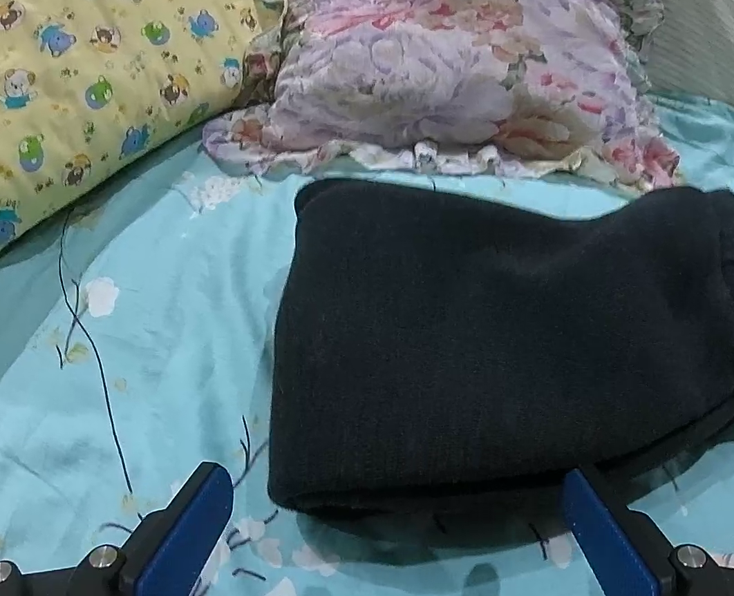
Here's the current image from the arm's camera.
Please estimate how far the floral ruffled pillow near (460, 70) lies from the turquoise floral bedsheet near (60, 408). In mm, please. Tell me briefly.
Roughly 386 mm.
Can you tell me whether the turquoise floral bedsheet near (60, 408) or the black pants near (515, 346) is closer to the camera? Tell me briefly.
the black pants
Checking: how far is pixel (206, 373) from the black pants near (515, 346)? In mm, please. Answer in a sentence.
That's roughly 144 mm.
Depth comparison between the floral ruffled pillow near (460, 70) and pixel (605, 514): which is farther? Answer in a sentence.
I think the floral ruffled pillow near (460, 70).
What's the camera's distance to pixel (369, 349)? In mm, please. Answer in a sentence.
That's 137 mm.
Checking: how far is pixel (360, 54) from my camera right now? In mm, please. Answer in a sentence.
I'd say 347 mm.
